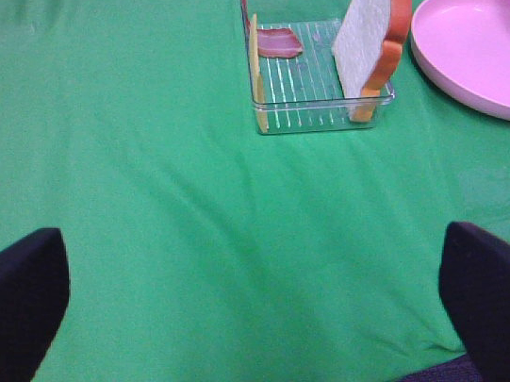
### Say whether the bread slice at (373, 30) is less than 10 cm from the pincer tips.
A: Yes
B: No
B

